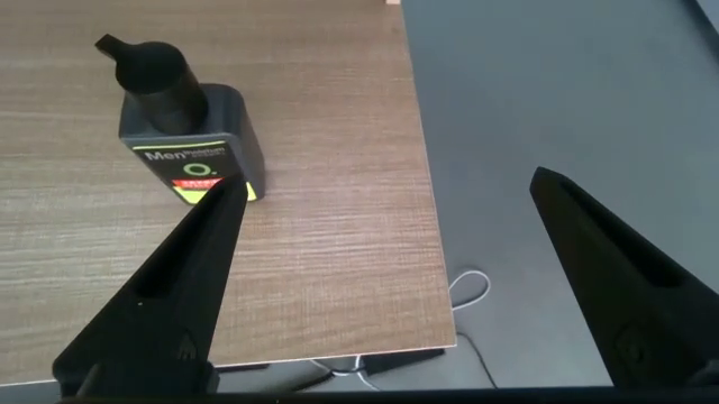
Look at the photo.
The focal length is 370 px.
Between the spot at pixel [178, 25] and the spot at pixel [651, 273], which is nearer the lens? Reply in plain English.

That's the spot at pixel [651, 273].

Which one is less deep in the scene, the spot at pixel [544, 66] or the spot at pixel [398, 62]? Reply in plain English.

The spot at pixel [398, 62] sits closer.

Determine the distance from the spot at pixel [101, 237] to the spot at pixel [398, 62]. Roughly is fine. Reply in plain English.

They're about 28 centimetres apart.

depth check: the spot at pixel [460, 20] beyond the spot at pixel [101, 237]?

Yes.

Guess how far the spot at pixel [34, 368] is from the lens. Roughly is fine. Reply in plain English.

Estimated at 23 centimetres.

